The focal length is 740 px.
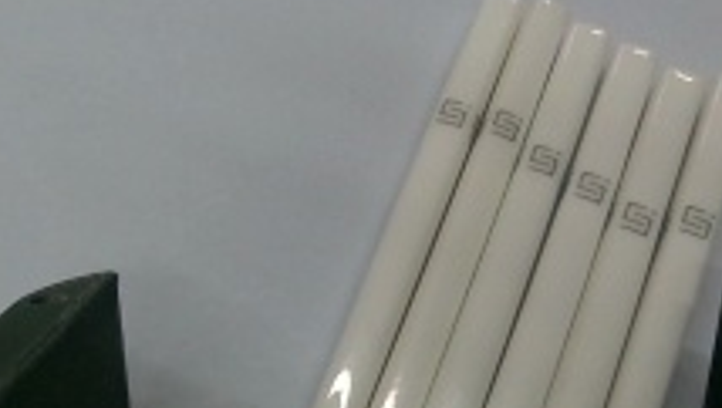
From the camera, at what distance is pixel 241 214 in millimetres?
116

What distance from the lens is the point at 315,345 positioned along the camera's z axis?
0.343 feet

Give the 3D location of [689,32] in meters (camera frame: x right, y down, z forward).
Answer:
(0.059, -0.031, 0.136)

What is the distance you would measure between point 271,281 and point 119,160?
0.034 metres

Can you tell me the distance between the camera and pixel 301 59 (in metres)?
0.133

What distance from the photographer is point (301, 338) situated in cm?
10.5

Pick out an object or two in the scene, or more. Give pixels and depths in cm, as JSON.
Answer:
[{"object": "chopsticks", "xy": [521, 372], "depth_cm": 9.6}]

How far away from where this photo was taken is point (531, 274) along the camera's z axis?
106 millimetres

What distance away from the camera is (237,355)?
0.340 ft

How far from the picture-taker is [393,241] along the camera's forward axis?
10.7cm

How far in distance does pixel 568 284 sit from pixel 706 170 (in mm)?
30

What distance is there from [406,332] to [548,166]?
3.5cm

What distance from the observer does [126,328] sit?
0.106 m

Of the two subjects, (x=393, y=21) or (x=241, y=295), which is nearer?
(x=241, y=295)

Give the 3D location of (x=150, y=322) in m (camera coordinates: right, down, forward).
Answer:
(-0.031, 0.017, 0.106)

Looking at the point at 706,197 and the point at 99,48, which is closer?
the point at 706,197

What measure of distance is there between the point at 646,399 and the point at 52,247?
0.089 m
